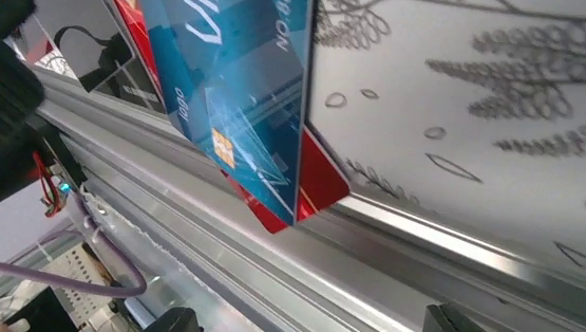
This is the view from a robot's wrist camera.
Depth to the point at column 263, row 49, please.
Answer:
about 8 cm
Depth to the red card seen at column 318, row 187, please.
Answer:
about 10 cm
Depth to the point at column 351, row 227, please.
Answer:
about 12 cm
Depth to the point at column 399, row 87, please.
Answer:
about 7 cm
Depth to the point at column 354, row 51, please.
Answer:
about 7 cm
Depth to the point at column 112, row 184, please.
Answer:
about 29 cm
